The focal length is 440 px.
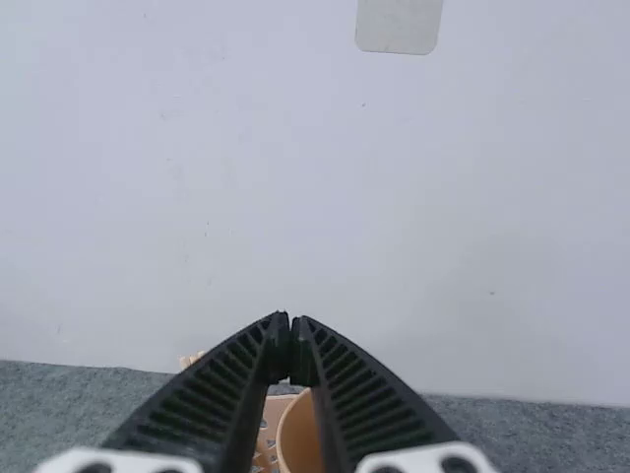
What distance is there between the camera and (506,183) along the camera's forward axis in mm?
350

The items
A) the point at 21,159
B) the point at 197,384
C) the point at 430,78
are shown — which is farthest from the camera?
the point at 21,159

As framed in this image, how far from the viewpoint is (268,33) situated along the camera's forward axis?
314 millimetres

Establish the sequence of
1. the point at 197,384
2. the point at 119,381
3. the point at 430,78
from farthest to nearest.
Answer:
1. the point at 119,381
2. the point at 430,78
3. the point at 197,384

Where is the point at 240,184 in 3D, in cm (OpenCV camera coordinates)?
(-7.1, -4.4, 37.6)

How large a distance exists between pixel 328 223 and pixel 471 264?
5.12 inches

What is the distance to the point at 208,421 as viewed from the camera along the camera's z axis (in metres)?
0.085

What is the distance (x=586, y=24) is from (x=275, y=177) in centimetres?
24.4

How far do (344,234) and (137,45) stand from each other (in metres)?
0.216

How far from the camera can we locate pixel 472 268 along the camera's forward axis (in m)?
0.391

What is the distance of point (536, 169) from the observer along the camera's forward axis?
0.342 metres

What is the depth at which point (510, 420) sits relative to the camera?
0.432 meters

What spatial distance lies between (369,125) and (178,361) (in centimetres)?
33.7

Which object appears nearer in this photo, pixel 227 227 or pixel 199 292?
pixel 227 227

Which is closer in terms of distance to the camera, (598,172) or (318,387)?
(318,387)

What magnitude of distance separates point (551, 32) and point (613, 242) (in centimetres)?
17.9

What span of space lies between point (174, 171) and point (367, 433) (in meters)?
0.336

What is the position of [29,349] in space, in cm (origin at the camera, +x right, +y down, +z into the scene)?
(-34.3, 13.0, 51.5)

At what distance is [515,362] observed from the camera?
0.441 meters

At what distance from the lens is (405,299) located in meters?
0.416

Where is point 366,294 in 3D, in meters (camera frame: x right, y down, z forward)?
(0.039, 0.054, 0.418)

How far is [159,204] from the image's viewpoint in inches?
15.55

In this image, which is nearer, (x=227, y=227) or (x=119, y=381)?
(x=227, y=227)
